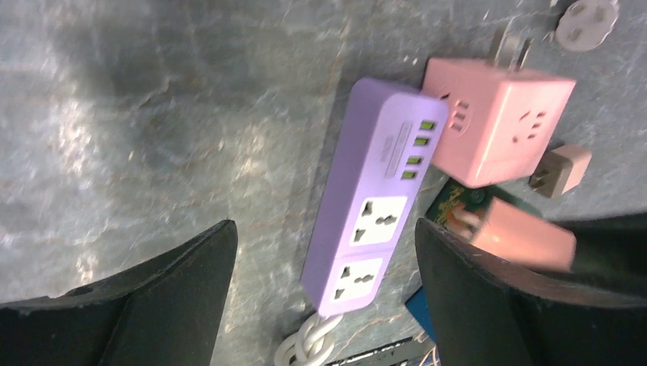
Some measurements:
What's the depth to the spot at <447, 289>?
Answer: 10.9 centimetres from the camera.
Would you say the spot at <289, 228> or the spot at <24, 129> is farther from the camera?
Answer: Farther: the spot at <289, 228>
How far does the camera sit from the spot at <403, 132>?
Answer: The depth is 17.8 centimetres.
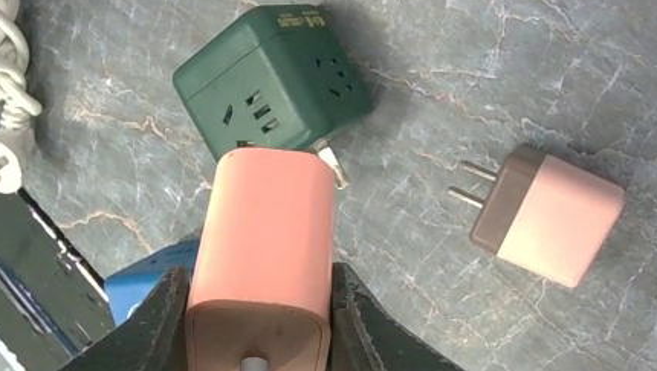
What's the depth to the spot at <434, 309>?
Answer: 31.3 centimetres from the camera.
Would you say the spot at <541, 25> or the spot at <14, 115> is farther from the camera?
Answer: Farther: the spot at <14, 115>
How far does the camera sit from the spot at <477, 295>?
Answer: The depth is 30.3 centimetres.
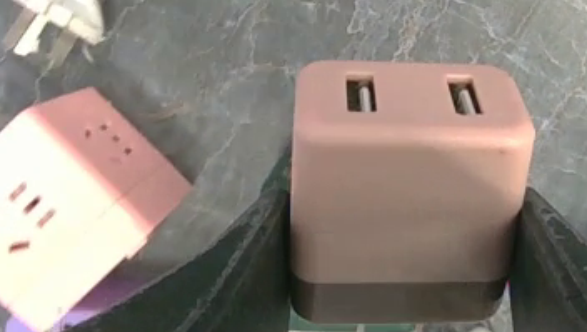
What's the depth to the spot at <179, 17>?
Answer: 29.9 centimetres from the camera.
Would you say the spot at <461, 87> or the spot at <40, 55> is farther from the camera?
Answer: Farther: the spot at <40, 55>
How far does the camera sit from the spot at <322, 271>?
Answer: The depth is 12.9 centimetres.
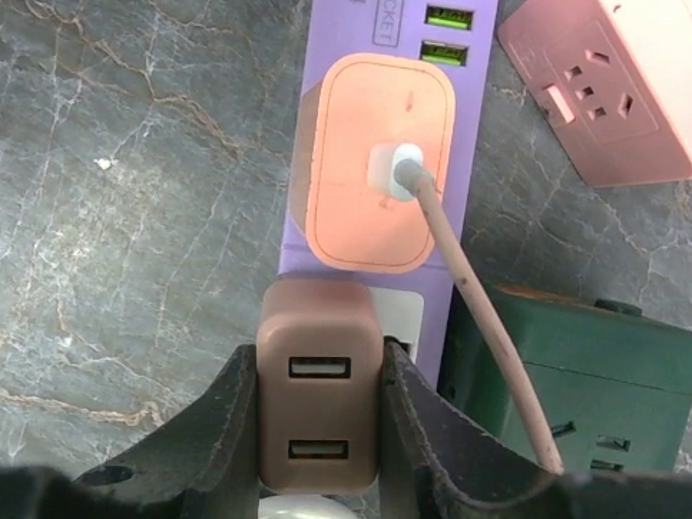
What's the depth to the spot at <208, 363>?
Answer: 20.0 centimetres from the camera.
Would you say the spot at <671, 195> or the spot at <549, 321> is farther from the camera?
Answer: Farther: the spot at <671, 195>
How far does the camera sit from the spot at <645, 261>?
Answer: The depth is 20.8 centimetres.
